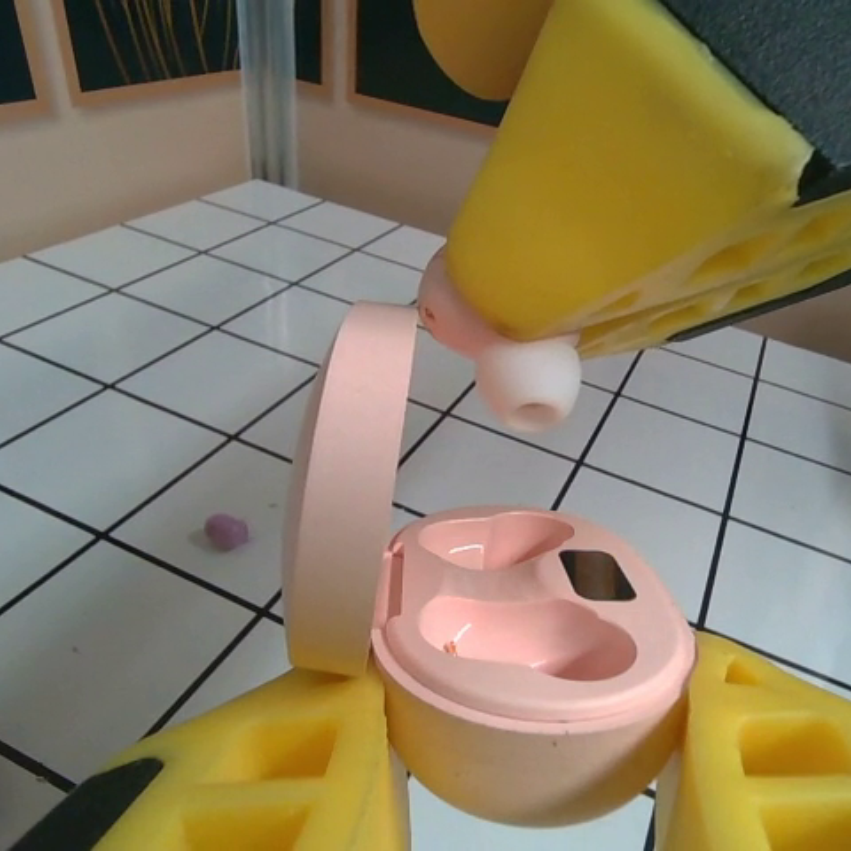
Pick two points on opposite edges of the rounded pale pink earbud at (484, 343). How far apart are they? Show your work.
Actual span ≈ 2.3 cm
Edge pixels: (418, 299), (573, 402)
Apparent span = √((573 - 418)² + (402 - 299)²) = 186 px
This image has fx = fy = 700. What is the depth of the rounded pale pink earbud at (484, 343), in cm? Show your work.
Depth = focal length · actual span / apparent span = 700 · 2.3 / 186 = 8.7 cm
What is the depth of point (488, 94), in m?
0.73
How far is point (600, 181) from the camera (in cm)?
7.5
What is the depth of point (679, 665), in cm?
7.8
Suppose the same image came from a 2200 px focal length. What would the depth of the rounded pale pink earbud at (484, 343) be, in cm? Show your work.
Depth = focal length · actual span / apparent span = 2200 · 2.3 / 186 = 27.2 cm
